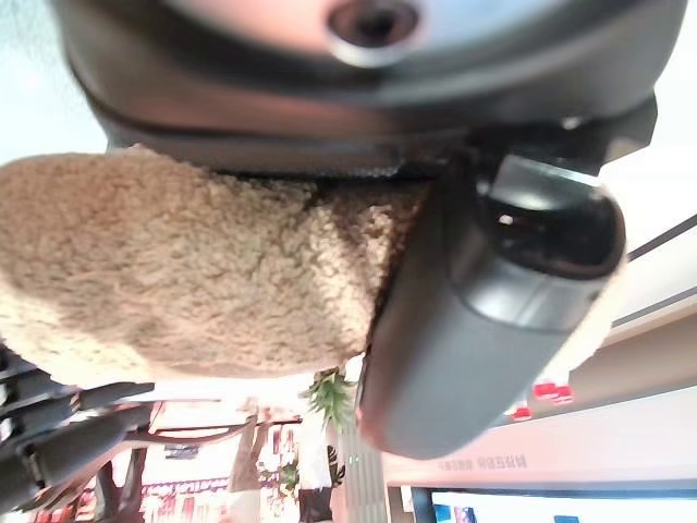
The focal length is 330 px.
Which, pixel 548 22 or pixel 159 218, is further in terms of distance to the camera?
pixel 159 218

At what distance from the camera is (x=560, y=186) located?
61 mm

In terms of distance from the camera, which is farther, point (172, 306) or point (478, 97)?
point (172, 306)

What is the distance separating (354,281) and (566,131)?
5.0 centimetres

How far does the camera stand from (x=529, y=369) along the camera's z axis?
7.3 centimetres

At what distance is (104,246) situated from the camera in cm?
8.1

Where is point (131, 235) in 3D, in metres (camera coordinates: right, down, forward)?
(-0.055, -0.009, 0.078)

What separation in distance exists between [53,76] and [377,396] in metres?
0.348

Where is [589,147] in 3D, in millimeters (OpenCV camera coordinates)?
(41, -23, 60)

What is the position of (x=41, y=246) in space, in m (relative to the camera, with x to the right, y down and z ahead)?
(-0.076, -0.007, 0.079)

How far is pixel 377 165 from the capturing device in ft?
0.213

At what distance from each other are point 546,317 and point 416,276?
0.083 ft

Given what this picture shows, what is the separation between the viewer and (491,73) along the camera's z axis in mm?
52

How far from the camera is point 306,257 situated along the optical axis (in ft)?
0.237

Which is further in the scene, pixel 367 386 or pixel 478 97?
pixel 367 386

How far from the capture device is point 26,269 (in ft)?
0.260

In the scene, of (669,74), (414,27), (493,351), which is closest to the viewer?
(414,27)

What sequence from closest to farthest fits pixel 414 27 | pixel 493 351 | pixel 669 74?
pixel 414 27, pixel 493 351, pixel 669 74

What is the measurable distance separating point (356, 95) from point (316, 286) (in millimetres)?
39

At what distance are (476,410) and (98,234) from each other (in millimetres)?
101

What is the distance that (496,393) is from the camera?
7.8 cm

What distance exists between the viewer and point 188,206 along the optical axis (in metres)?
0.073

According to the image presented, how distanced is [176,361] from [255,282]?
35 mm
